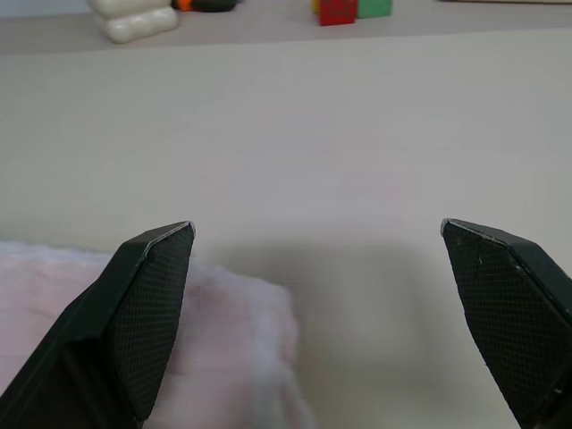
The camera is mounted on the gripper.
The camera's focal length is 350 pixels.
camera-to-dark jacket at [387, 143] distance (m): No dark jacket visible
